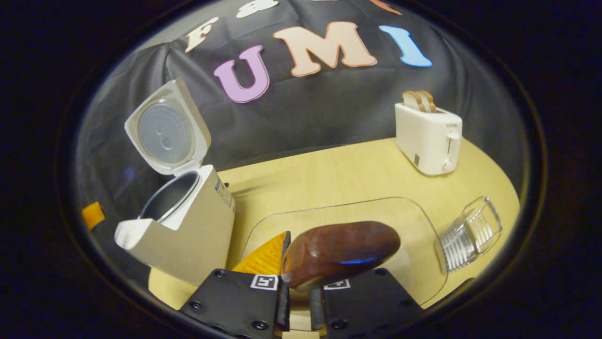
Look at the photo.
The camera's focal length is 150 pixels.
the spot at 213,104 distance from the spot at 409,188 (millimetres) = 878
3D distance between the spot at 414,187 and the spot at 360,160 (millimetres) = 199
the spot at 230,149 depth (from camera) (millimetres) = 738
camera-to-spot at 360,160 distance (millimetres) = 443
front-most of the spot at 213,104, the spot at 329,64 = spot at 329,64
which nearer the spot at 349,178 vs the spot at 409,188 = spot at 409,188
